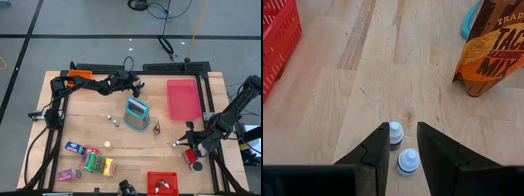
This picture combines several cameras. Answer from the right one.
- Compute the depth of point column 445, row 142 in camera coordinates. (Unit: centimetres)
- I'd say 7.7 centimetres.
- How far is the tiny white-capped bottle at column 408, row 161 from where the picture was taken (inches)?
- Its depth is about 5.4 inches.
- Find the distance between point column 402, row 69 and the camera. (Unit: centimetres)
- The camera is 22.9 centimetres from point column 402, row 69.
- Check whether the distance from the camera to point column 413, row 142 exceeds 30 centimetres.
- No
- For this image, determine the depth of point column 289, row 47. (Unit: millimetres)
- It's roughly 225 millimetres from the lens.
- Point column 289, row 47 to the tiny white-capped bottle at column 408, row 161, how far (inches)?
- Around 8.2 inches.
